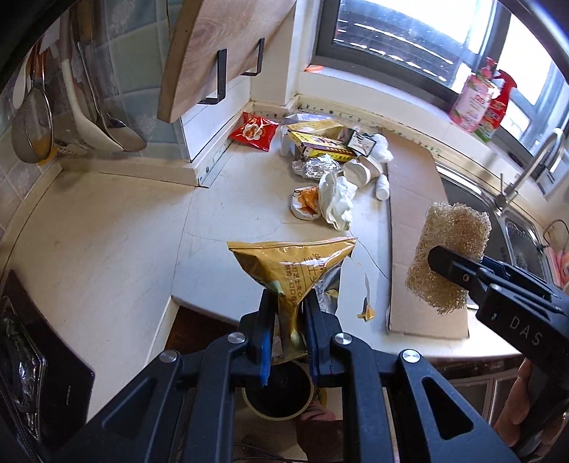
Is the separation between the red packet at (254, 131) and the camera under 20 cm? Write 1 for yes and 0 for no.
0
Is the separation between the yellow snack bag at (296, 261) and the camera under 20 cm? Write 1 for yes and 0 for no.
1
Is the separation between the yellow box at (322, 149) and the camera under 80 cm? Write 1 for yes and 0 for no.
1
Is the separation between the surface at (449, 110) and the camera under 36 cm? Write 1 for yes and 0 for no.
0
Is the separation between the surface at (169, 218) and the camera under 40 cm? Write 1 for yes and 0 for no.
1
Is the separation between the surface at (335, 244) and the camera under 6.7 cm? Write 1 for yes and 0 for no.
0
